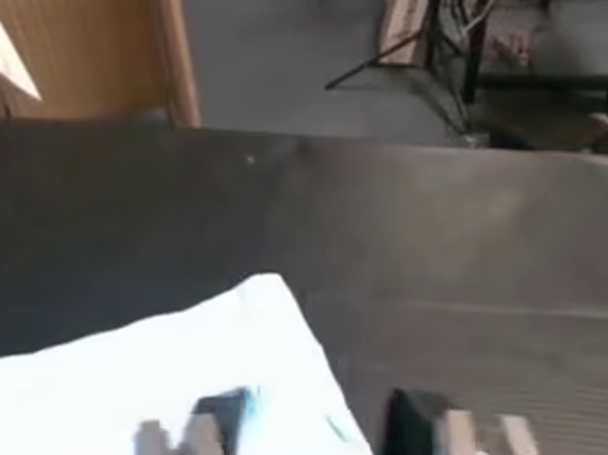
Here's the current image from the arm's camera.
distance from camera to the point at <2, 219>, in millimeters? around 321mm
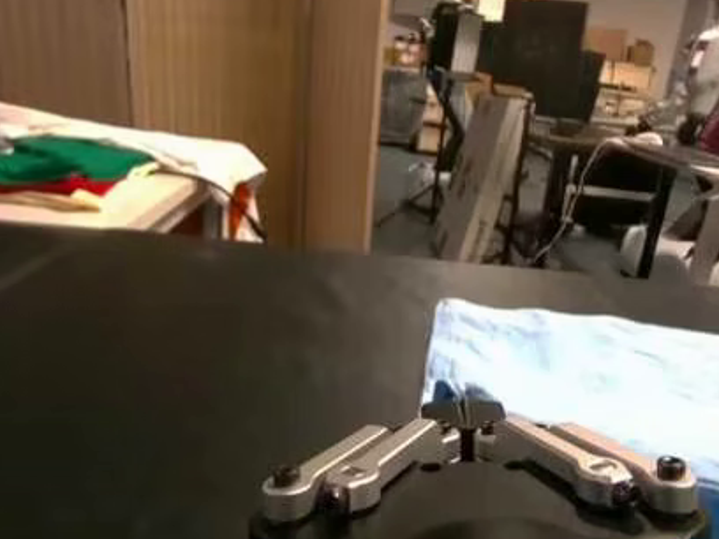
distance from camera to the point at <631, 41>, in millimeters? around 5893mm
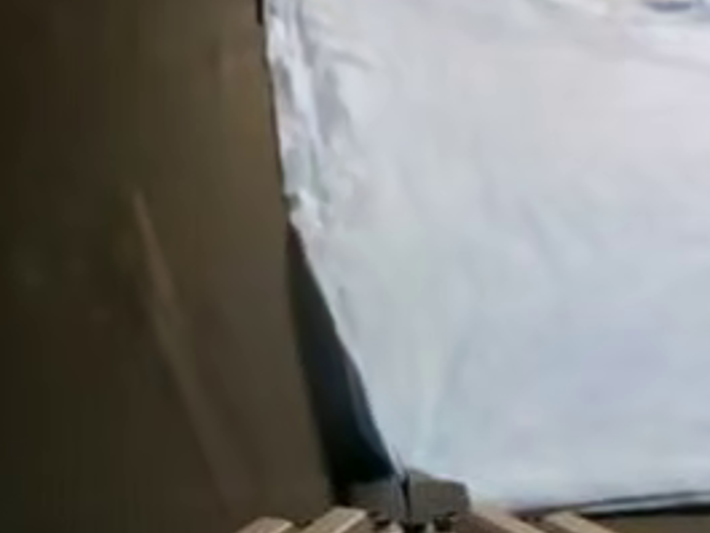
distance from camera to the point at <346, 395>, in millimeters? around 265mm
